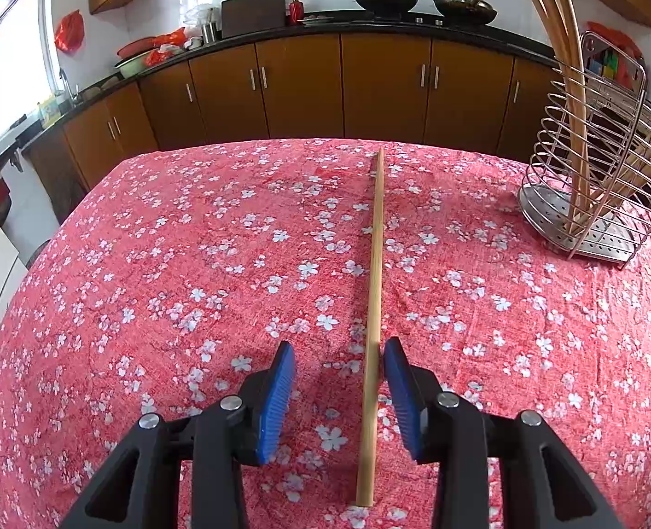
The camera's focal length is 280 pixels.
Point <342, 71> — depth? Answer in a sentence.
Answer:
The camera sees point <342, 71> at a depth of 1030 millimeters.
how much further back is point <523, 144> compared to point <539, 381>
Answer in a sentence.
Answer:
Compared with point <539, 381>, point <523, 144> is farther from the lens by 958 millimeters.
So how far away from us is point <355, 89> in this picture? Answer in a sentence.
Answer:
The camera sees point <355, 89> at a depth of 1085 millimeters.
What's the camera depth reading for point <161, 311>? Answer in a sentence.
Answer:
The z-distance from the camera to point <161, 311> is 150 millimeters.
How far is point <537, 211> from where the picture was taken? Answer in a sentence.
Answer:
The range from the camera to point <537, 211> is 171 millimeters.
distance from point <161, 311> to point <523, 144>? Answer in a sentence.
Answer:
The Euclidean distance from point <161, 311> to point <523, 144> measures 1537 millimeters.
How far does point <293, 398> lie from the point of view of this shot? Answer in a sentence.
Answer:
The camera is separated from point <293, 398> by 114 millimeters.
